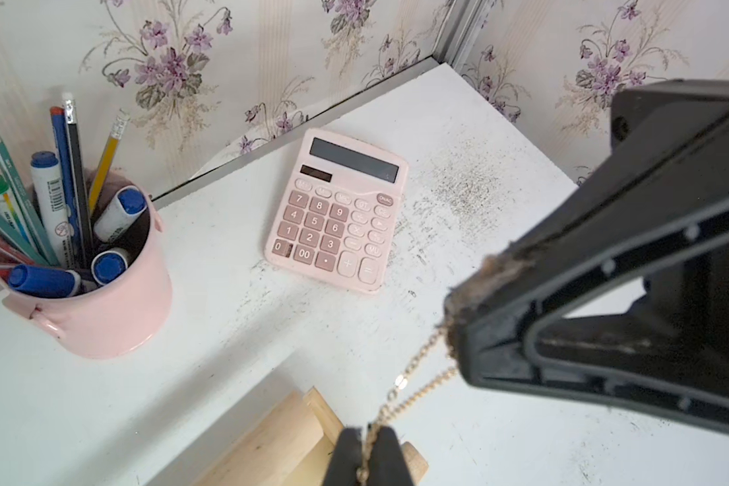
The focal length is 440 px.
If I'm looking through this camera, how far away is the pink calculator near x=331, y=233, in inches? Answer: around 17.5 in
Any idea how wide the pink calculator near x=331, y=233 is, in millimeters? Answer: around 118 mm
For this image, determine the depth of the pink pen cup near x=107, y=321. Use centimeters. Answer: around 30.3 cm
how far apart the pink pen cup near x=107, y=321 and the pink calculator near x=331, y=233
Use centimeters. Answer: around 20.4 cm
